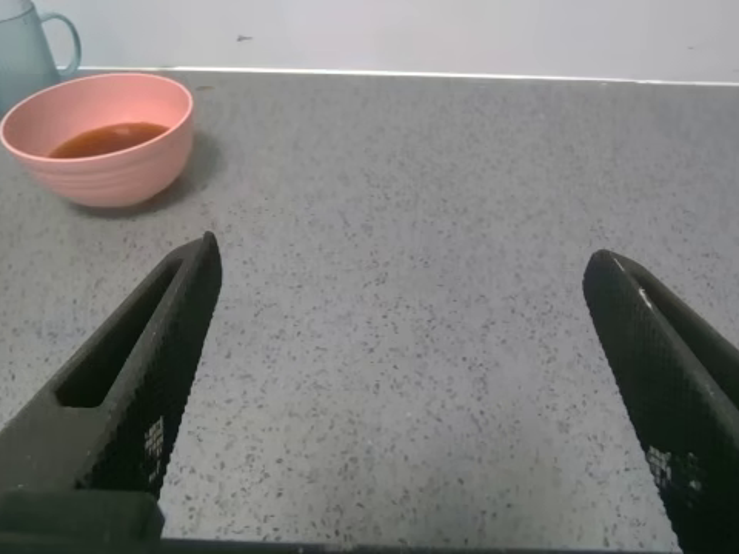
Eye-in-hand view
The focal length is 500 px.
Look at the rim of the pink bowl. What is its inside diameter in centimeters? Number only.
13.6
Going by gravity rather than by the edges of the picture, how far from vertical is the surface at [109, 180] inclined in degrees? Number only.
19
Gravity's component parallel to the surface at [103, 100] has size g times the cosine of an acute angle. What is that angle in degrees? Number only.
18
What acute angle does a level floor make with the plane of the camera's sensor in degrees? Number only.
46
